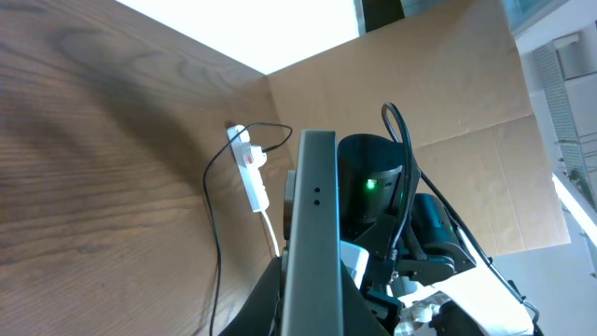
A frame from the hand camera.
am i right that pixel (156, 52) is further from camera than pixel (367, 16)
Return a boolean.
False
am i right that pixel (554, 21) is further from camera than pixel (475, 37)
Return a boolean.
True
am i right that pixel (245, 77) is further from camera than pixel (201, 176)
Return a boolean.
True
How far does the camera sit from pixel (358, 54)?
100.5 cm
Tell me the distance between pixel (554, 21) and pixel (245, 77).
233.9 cm
